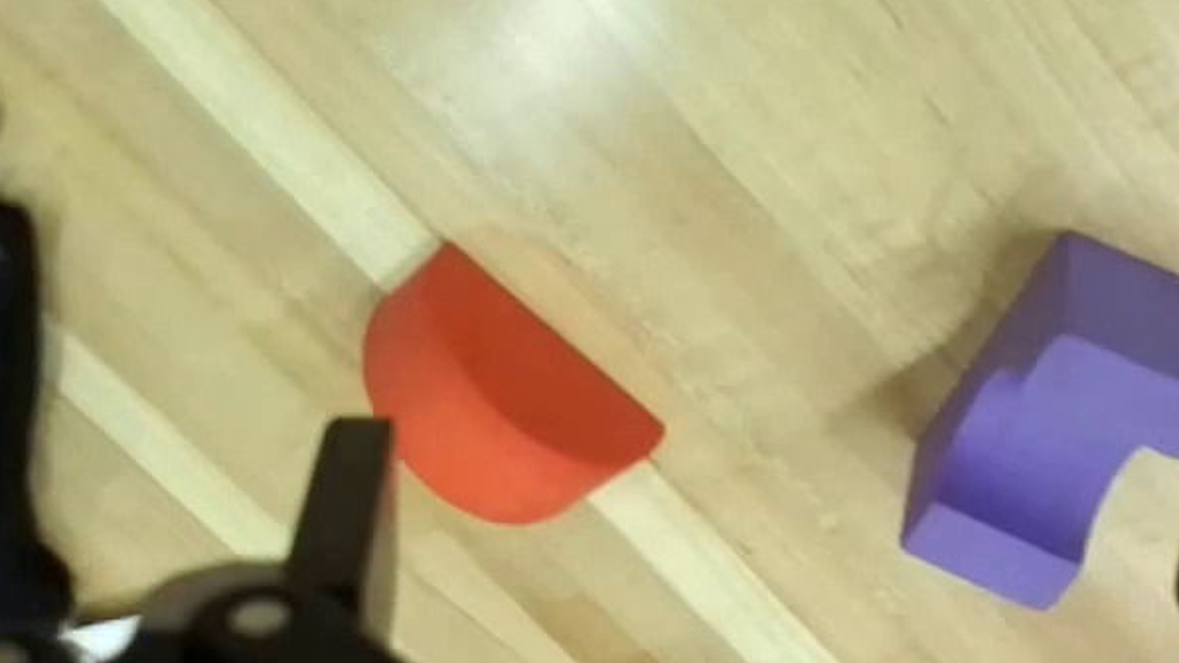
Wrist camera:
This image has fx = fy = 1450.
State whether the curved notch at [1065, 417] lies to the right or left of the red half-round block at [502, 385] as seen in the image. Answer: right
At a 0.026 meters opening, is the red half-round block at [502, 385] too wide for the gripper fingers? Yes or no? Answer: Yes.
